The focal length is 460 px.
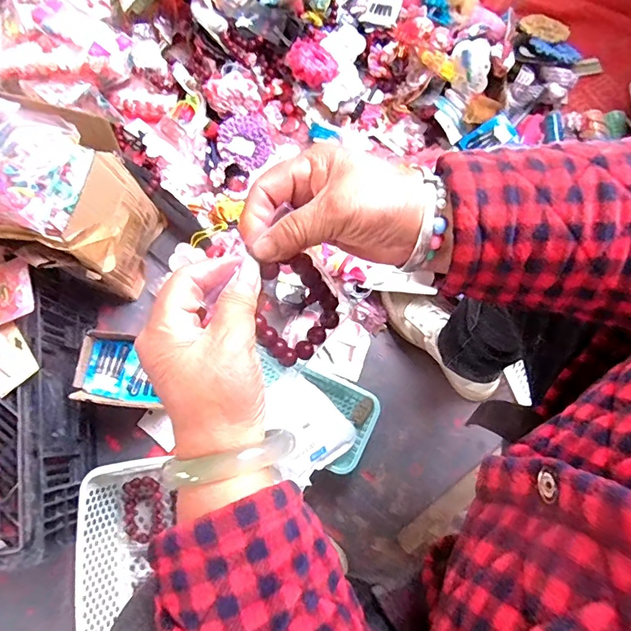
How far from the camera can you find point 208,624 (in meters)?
0.21

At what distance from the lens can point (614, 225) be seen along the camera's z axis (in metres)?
0.25

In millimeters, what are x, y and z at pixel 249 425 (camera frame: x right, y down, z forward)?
(-35, 58, 243)

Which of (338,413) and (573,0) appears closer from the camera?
(338,413)

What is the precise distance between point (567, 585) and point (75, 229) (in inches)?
23.09

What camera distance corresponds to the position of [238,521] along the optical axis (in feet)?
0.73

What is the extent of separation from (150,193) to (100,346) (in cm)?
27.9

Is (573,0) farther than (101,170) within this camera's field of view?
Yes

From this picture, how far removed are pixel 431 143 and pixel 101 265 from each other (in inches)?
23.97

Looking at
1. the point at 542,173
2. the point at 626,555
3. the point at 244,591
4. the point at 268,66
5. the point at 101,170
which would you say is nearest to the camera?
the point at 626,555

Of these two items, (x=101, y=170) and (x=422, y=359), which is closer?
(x=101, y=170)

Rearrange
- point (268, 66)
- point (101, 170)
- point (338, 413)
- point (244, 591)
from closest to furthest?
point (244, 591) → point (101, 170) → point (338, 413) → point (268, 66)

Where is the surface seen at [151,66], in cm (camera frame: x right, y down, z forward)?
(-30.5, -46.3, 85.6)

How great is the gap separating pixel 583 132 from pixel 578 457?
79.3cm

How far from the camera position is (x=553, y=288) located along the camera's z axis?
0.897 feet

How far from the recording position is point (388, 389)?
765 millimetres

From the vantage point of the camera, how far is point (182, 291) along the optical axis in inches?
9.83

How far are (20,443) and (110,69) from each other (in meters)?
0.64

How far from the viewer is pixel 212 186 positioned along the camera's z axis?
816 millimetres

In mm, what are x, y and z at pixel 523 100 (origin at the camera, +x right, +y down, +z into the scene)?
(380, -392, 838)

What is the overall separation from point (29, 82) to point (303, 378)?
0.69m

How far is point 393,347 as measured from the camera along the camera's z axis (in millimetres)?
775

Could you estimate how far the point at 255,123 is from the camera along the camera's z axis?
850mm
